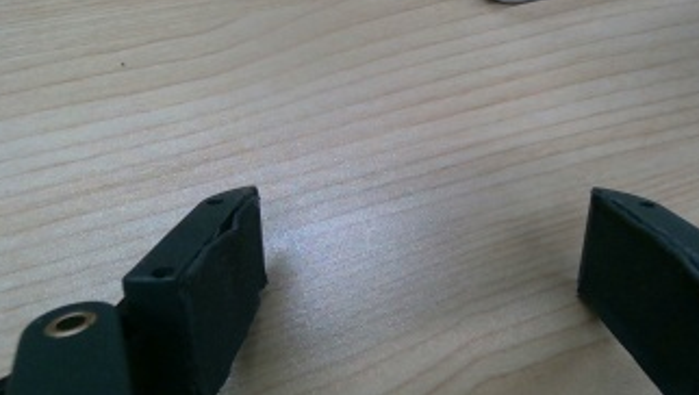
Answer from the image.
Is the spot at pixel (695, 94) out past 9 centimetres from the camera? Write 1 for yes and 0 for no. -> 1
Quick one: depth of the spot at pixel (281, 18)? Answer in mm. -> 148 millimetres.
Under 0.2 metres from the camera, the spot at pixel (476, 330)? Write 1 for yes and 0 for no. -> 1
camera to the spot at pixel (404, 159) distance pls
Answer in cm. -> 12.1 centimetres.
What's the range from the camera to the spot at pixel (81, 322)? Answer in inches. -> It's 2.5 inches away.
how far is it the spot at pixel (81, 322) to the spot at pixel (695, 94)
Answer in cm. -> 15.4 centimetres
